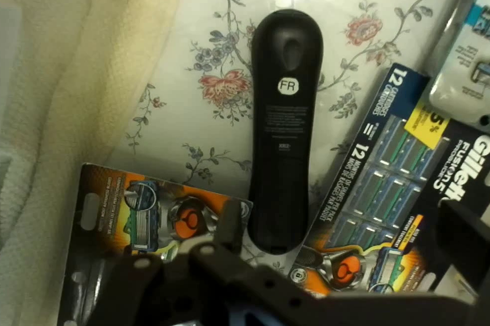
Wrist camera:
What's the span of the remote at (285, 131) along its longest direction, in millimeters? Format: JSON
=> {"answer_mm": 192}
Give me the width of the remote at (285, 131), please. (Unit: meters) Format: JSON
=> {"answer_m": 0.044}
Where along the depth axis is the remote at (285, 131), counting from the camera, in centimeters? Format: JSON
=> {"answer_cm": 26.9}
